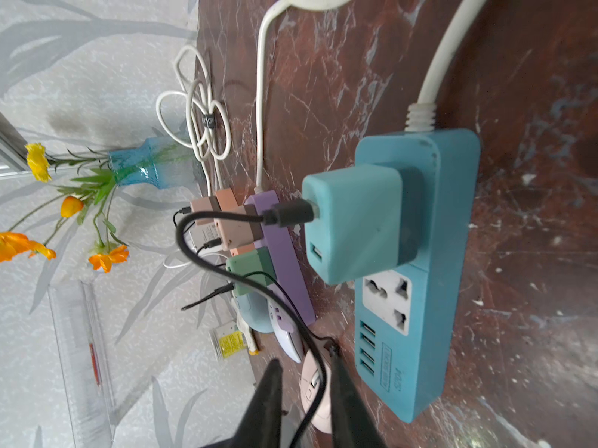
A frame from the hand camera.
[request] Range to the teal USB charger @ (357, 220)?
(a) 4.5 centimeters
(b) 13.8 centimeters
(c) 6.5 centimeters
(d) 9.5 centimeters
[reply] (d) 9.5 centimeters
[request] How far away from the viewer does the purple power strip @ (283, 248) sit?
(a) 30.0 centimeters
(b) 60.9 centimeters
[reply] (a) 30.0 centimeters
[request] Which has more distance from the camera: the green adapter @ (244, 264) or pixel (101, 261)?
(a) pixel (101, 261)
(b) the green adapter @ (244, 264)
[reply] (a) pixel (101, 261)
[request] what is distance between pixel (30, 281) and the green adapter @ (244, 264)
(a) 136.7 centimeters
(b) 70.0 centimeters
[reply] (b) 70.0 centimeters
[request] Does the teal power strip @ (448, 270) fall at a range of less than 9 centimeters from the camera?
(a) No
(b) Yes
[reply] (a) No
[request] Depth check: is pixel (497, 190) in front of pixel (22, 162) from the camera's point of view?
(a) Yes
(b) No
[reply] (a) Yes
